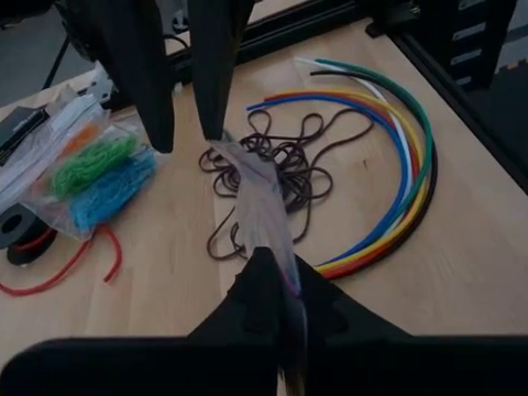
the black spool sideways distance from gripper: left by 261 millimeters
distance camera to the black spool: 386 millimeters
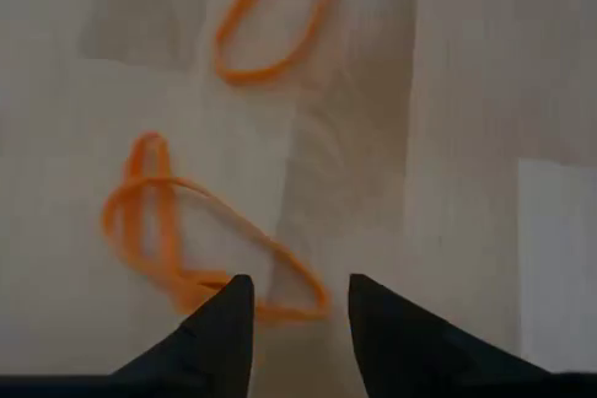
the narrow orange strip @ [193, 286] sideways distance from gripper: left by 34 millimeters
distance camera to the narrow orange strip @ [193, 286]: 127 millimeters
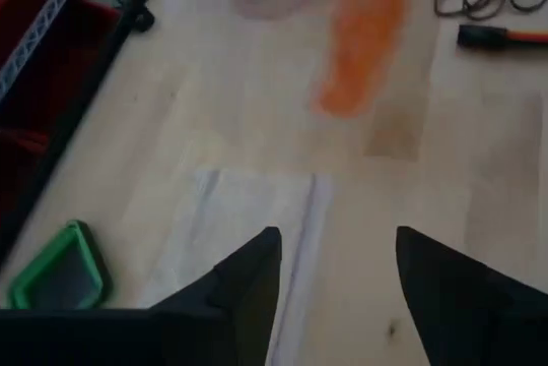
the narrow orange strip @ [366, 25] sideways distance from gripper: right by 47 millimeters
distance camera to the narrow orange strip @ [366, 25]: 345 millimeters
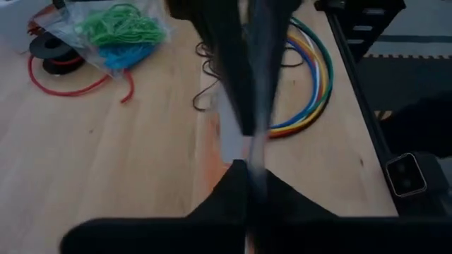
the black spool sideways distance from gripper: left by 284 millimeters
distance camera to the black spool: 347 millimeters
